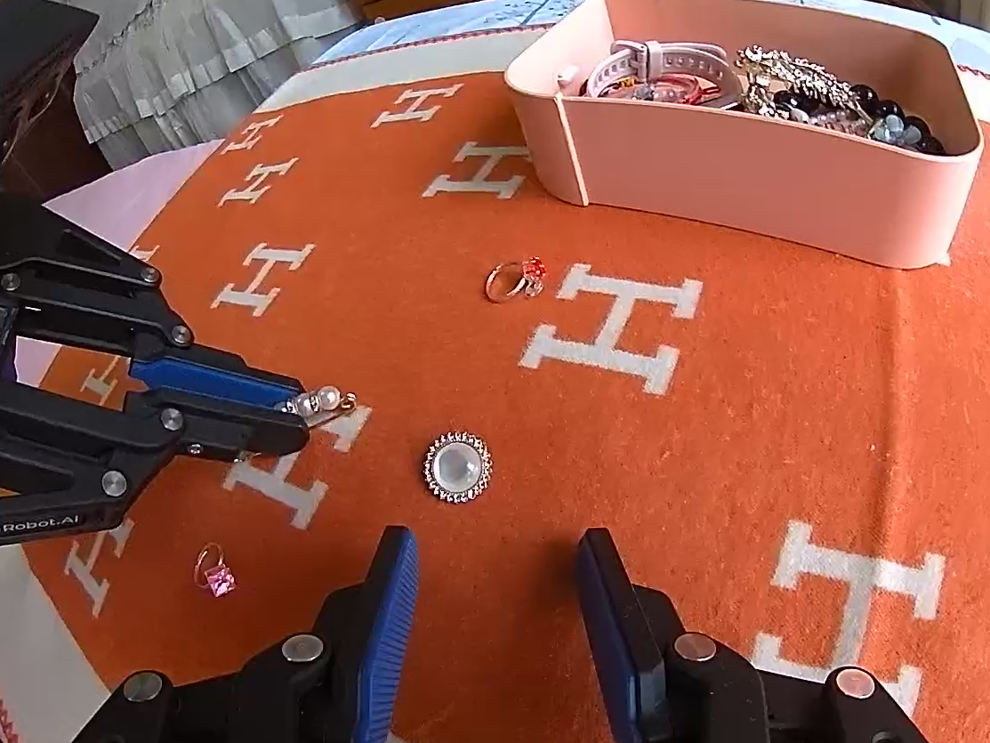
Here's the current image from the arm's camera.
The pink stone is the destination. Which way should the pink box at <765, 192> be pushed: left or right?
Left.
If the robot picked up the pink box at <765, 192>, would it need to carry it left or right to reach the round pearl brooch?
Left.
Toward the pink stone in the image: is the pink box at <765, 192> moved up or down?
Down.
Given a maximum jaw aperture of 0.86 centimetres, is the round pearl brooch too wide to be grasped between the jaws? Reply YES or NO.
YES.
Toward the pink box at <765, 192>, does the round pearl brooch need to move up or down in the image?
Up.
